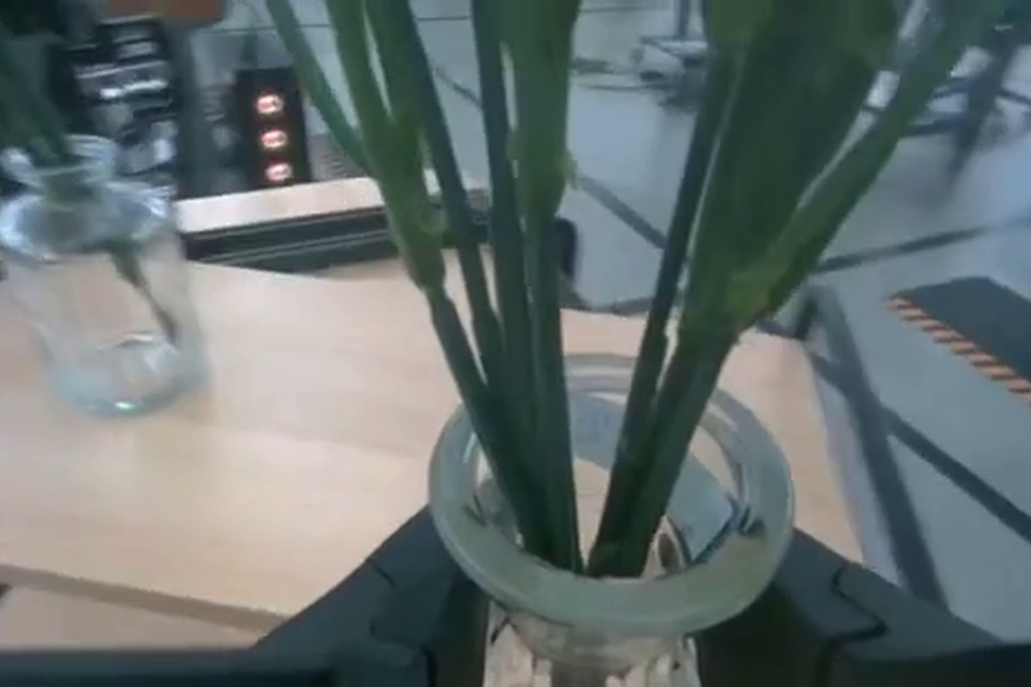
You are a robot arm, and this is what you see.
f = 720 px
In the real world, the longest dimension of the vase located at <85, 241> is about 9.6 centimetres.
